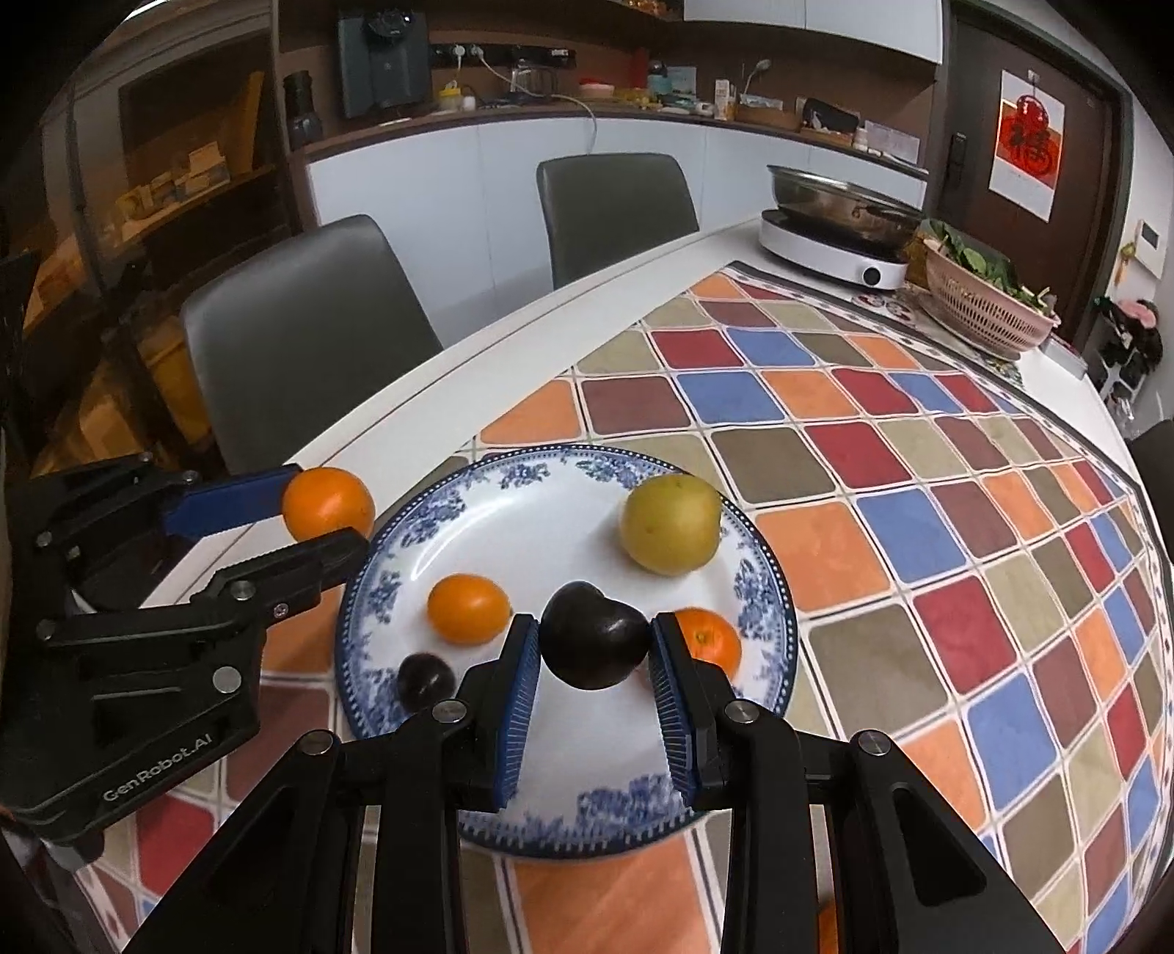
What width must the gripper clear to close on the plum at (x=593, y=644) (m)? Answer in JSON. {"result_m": 0.029}
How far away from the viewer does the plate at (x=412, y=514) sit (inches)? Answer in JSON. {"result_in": 9.4}
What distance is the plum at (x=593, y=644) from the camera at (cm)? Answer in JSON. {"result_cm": 10.9}
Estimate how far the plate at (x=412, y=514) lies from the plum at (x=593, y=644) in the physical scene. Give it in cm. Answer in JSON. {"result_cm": 16.6}
